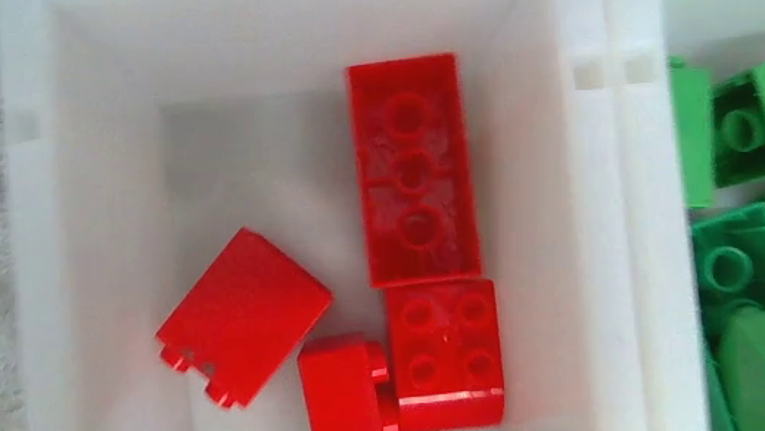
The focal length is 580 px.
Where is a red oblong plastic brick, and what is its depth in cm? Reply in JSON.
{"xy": [413, 160], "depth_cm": 16.2}
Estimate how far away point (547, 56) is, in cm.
11.8
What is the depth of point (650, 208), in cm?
11.2
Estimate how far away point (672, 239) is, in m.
0.112
